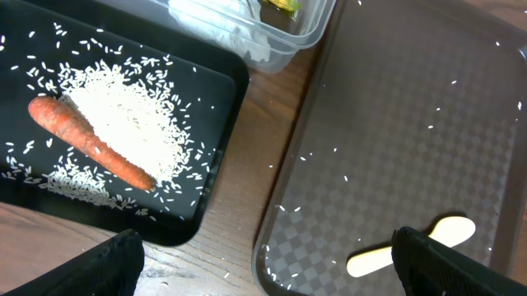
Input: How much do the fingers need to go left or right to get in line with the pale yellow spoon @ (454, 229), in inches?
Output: 8.8 in right, approximately.
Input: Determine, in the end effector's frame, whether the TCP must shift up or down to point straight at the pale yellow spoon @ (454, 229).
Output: It's down in the gripper's frame.
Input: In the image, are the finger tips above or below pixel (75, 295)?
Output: The finger tips appear above pixel (75, 295) in the image.
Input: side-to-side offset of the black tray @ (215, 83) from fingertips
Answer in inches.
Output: 2.1 in left or so.
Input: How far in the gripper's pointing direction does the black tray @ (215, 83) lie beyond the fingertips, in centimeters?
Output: Looks like 21.7 cm.
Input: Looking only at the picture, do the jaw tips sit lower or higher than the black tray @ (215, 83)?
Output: In the picture, the jaw tips appear lower than the black tray @ (215, 83).
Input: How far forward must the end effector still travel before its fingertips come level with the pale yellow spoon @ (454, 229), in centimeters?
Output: 16.8 cm from the fingertips.
